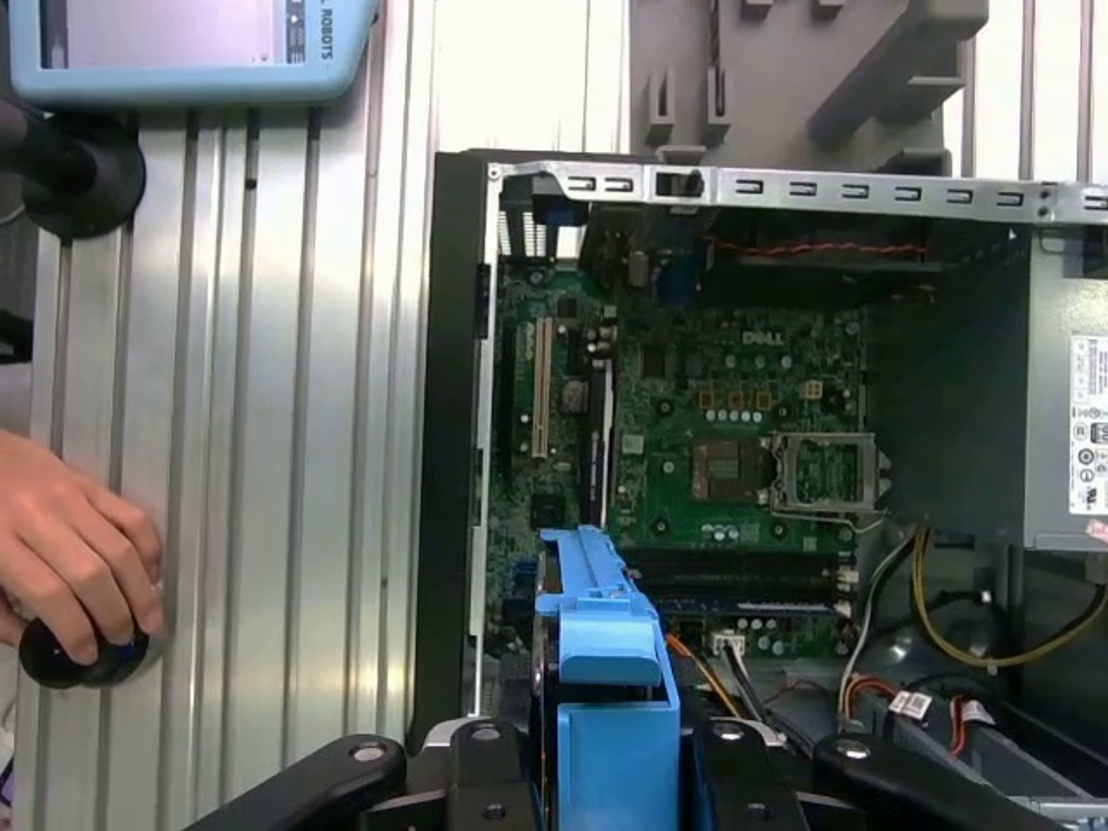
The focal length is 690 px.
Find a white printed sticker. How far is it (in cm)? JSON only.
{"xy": [1086, 350], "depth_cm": 29.6}
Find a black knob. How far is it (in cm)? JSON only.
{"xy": [44, 658], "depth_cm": 39.0}
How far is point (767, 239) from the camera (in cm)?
29.6
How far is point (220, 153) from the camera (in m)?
0.46
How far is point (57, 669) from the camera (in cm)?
39.0
